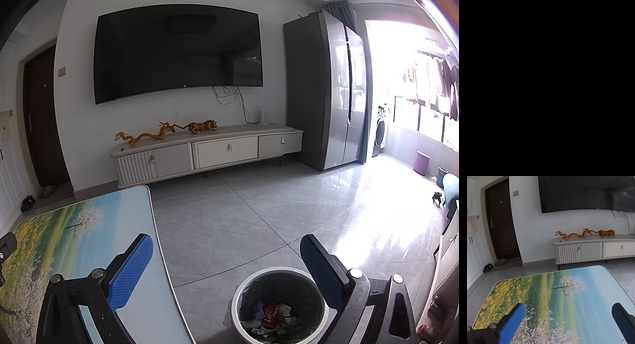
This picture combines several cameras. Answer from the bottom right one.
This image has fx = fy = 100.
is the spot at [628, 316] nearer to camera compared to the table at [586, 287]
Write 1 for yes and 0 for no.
1
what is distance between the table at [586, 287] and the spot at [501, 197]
About 259.6 cm.
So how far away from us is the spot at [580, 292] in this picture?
It's about 34.2 cm away.
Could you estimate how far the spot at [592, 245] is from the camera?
It's roughly 127.1 cm from the lens.
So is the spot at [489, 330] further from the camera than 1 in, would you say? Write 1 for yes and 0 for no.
1
